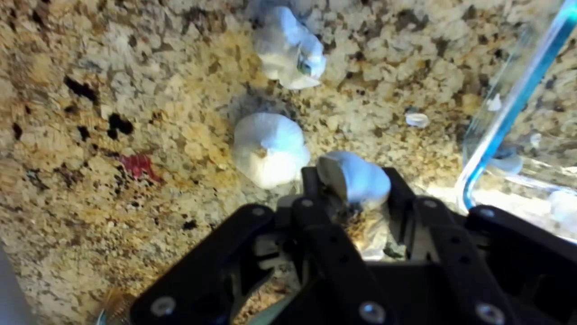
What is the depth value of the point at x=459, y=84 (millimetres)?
244mm.

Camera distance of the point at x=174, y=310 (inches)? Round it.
3in.

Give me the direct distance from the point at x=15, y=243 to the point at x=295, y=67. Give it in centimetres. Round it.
40cm.

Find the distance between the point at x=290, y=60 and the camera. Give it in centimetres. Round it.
22cm.

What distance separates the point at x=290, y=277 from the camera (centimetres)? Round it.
36cm.

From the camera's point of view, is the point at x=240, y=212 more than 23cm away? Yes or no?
No.

